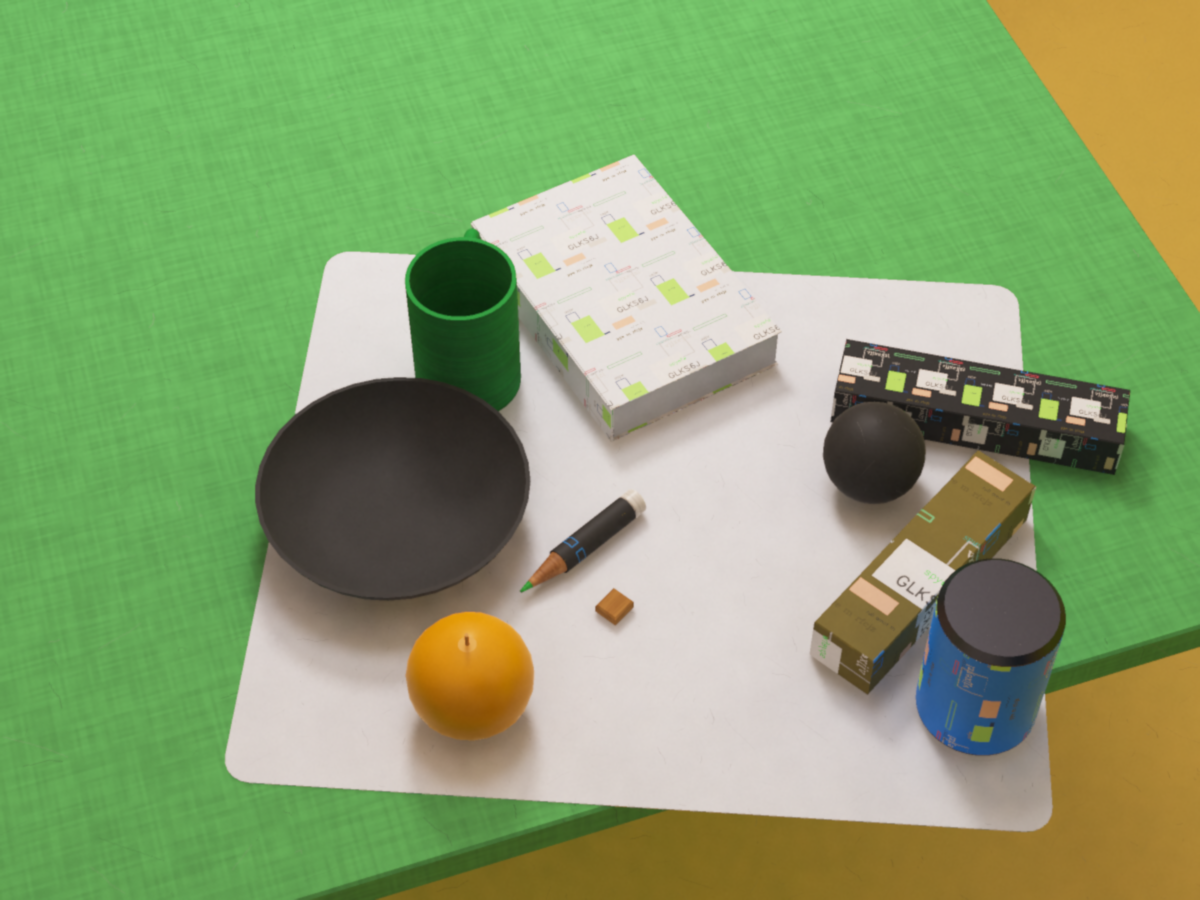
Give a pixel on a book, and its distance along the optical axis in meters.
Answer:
(629, 297), 1.447 meters

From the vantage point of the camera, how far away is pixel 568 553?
1339 mm

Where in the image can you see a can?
(989, 655)

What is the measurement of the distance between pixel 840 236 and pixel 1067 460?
25.2cm

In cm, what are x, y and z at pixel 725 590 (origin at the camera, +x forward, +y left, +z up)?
(134.2, -8.0, -9.0)

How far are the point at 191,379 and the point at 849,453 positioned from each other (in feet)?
1.50

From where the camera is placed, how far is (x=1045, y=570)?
135.2 centimetres

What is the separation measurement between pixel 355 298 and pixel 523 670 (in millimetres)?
370

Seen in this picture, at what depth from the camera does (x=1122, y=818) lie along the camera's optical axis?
78.91 inches

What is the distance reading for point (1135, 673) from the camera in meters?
2.10

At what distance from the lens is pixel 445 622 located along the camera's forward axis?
1250 mm

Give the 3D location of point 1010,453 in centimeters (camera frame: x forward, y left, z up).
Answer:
(140.5, -27.5, -0.2)

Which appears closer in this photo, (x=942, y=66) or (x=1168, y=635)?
(x=1168, y=635)

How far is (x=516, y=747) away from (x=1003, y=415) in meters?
0.39

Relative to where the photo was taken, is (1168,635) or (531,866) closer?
(1168,635)

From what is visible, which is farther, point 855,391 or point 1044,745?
point 855,391

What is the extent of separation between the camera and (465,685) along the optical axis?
48.17 inches

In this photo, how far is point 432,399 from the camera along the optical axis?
1398 millimetres

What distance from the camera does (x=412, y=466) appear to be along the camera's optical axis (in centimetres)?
139.7
